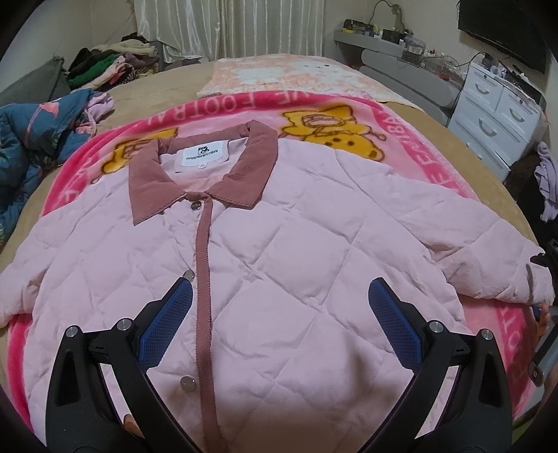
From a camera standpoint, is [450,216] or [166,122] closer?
[450,216]

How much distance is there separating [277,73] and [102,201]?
82.3cm

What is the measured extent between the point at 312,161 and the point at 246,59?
4.024ft

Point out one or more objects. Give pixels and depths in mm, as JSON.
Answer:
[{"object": "jacket", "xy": [279, 227], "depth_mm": 220}, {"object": "blanket", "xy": [411, 139], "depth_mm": 387}]

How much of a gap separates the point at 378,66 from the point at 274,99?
1710mm

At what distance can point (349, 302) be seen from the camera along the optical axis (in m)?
0.167

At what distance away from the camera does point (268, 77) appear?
69.1 cm

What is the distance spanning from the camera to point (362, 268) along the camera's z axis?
0.185 m

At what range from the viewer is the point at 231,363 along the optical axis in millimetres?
137

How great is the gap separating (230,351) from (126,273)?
139 millimetres

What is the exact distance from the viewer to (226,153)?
0.304 metres

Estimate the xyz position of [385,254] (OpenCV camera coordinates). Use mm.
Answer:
(104, 32, 189)

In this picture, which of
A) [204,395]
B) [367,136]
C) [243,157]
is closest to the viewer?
[204,395]

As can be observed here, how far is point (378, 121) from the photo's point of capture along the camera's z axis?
0.422 meters

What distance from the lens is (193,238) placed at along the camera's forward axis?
21.3 cm

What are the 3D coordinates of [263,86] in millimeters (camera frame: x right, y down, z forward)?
(-51, -440, 602)

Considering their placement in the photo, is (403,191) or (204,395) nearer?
(204,395)

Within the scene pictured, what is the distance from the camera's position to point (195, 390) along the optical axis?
0.119m
